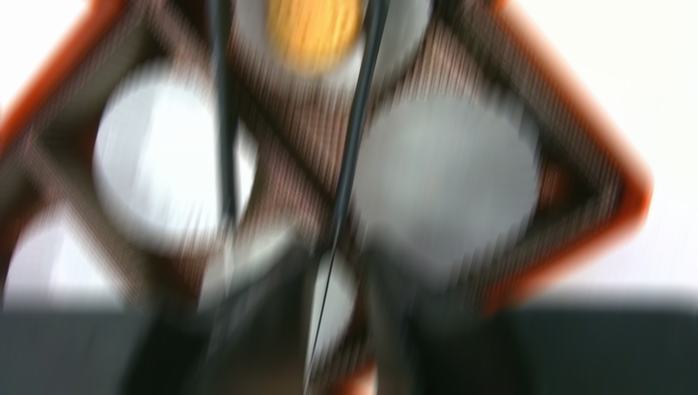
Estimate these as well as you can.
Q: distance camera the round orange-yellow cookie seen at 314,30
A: 17.1 cm
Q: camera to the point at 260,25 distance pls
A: 17.7 cm
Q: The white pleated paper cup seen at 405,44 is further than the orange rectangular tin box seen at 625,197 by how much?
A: 3.4 cm
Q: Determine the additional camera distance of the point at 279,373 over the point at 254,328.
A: 2.1 cm
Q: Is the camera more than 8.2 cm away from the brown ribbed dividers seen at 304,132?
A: Yep
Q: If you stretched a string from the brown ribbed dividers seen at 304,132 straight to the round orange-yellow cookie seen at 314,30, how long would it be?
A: 5.0 cm
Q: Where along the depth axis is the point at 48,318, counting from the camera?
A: 3.2 cm
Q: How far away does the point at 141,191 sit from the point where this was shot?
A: 20.9 cm
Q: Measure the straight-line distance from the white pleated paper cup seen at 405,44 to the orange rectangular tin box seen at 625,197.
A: 10.7 cm
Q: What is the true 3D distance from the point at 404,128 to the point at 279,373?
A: 12.7 cm
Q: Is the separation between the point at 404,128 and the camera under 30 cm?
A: Yep
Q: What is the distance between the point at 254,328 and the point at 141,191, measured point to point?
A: 18.5 cm
